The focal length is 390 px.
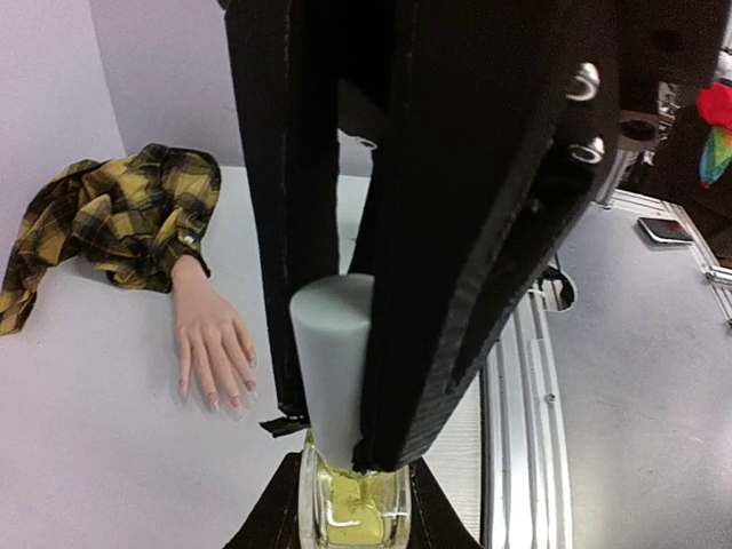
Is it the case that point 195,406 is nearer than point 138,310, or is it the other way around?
point 195,406

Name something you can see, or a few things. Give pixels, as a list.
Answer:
- tiny yellowish glass bottle [352, 512]

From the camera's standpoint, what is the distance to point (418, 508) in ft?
0.216

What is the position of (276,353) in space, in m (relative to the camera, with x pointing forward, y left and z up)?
(0.063, 0.013, -0.014)

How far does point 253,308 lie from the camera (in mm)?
497

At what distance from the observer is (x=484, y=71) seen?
0.110ft

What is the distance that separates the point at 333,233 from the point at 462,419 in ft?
1.277

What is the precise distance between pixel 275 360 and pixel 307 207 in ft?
0.085

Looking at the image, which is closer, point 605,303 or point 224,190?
point 605,303

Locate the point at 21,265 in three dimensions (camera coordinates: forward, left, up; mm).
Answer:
(480, 554, 3)

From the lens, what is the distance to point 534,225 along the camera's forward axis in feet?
0.220

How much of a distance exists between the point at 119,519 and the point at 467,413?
394mm

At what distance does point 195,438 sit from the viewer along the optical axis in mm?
367

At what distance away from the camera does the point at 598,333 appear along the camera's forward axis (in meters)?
0.469

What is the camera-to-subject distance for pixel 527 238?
6.6cm

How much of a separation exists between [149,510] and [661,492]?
56.7cm

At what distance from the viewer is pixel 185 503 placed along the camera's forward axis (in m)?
0.316

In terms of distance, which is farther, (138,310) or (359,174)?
(359,174)
